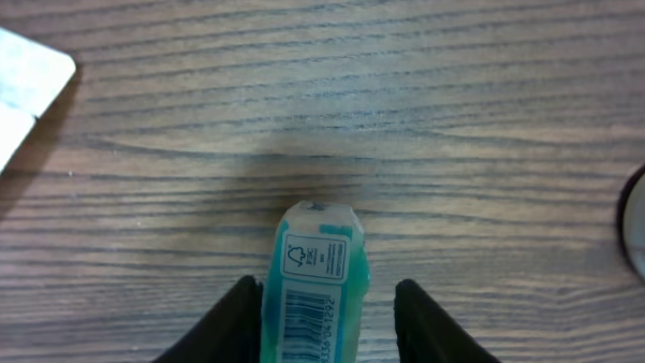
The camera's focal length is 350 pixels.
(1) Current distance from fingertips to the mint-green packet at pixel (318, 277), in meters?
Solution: Approximately 0.014 meters.
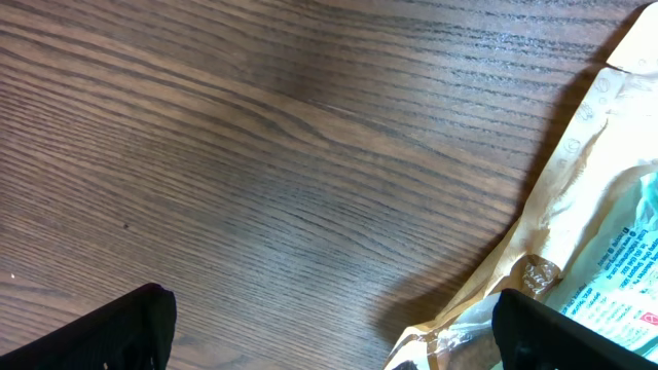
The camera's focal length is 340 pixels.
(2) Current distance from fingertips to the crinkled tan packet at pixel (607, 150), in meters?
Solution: Approximately 0.132 meters.
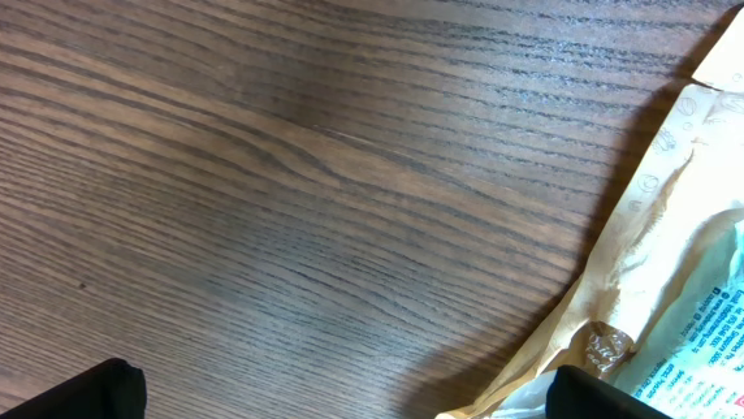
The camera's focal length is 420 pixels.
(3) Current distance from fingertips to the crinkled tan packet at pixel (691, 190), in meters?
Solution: Approximately 0.132 meters.
